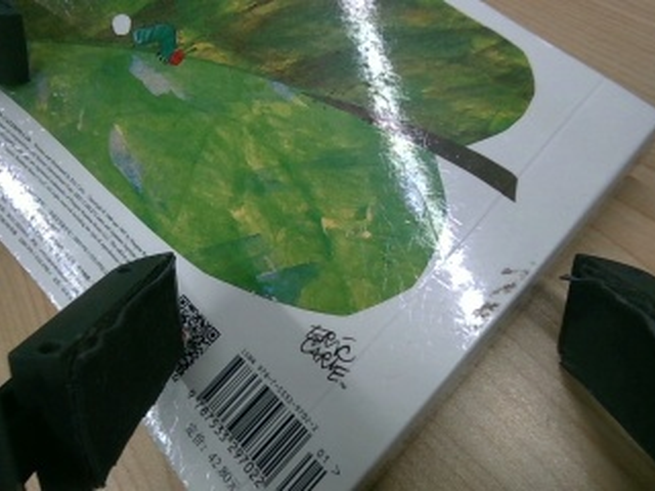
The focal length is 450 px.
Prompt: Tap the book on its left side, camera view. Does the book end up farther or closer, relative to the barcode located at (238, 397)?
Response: farther

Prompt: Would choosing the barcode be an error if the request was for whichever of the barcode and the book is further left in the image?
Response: no

